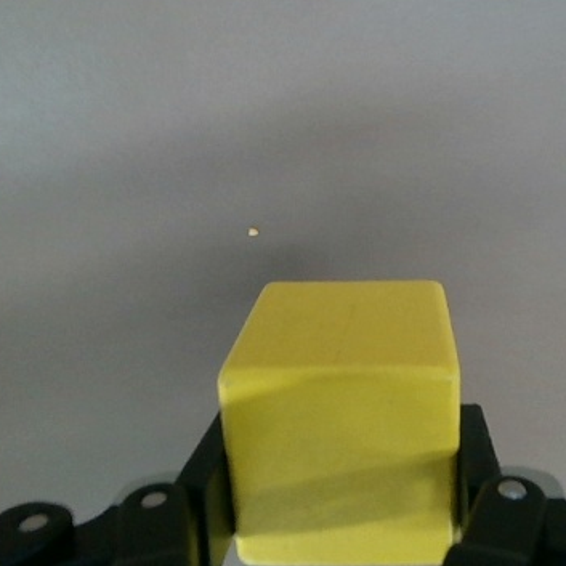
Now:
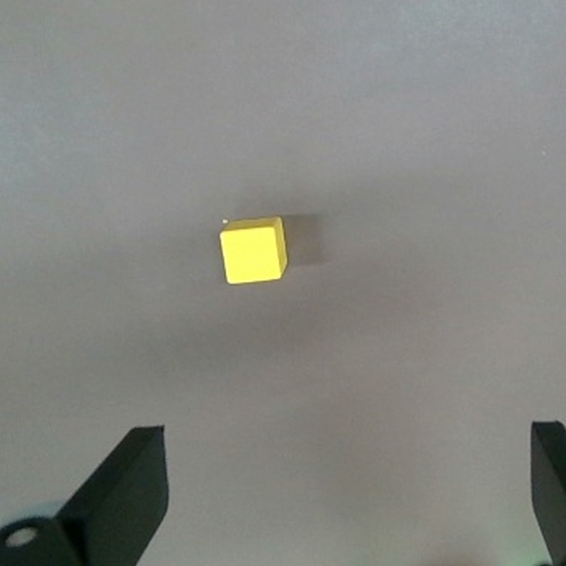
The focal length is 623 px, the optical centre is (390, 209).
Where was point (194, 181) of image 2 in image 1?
[188, 169]
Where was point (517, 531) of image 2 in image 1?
out of view
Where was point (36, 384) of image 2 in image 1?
out of view
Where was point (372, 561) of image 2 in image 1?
out of view
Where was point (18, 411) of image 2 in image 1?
out of view
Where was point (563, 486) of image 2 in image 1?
on the gripper
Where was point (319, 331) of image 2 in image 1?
hidden
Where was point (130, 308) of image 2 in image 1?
[100, 377]
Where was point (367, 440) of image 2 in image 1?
out of view
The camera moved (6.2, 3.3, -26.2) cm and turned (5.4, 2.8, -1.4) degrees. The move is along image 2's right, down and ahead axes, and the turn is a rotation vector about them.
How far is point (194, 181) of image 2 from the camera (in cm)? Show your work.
In image 1: (188, 169)
Lens distortion: small
With the camera's turn undone = (188, 169) rotated by (-5.4, -2.8, 1.4) degrees = (155, 222)
Shift in y = 222 - 181 = 41 px
Pixels from centre = 222 - 209 = 13 px
Depth = (focal length * move down - pixels from centre * move ahead) / shift = (623 * 3.3 - 13 * (-26.2)) / 41 = (2055.9 - (-340.6)) / 41 = 2396.5 / 41 = 58.5 cm
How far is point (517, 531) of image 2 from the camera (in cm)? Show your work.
In image 1: out of view, so can't triangulate
Estimated depth ~ 66.3 cm
